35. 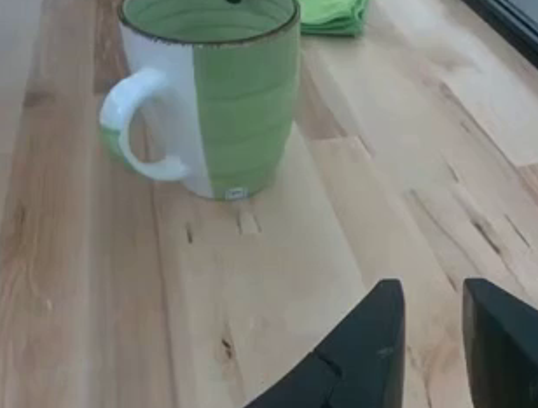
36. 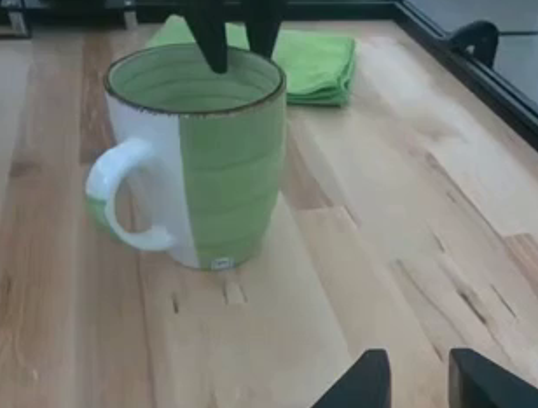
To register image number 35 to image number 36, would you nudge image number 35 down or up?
down

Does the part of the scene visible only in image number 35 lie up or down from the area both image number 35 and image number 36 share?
down

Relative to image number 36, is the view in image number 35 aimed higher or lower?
lower

